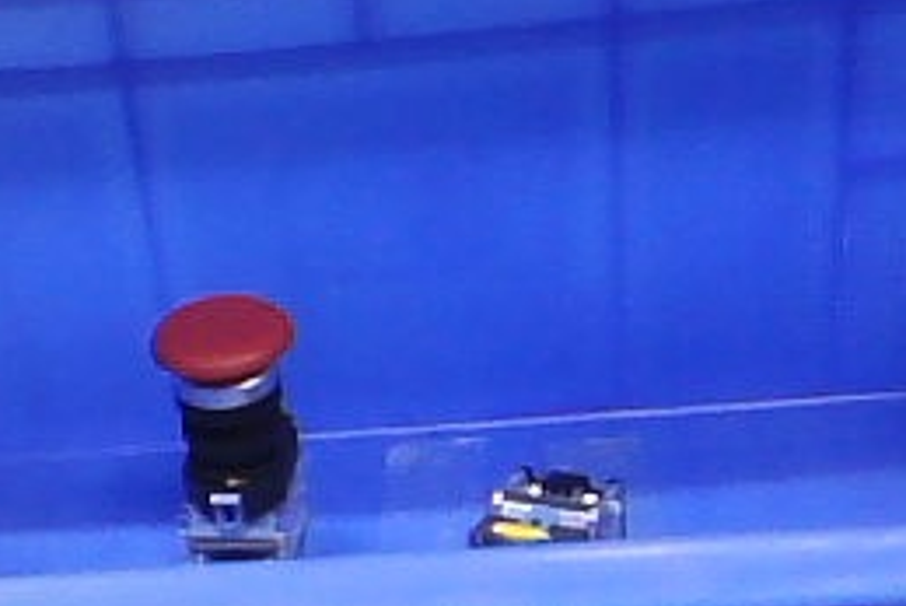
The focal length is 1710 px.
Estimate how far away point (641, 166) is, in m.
0.491
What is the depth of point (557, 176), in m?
0.493
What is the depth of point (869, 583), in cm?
19.2
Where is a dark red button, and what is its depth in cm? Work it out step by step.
Position in the image: (229, 338)
Opposite edges: (155, 339), (292, 339)
Span in the image = 292 − 155 = 137 px
Real span ≈ 3.6 cm
Distance from the camera = focal length × real span ÷ span in the image = 1710 × 3.6 ÷ 137 = 44.9 cm
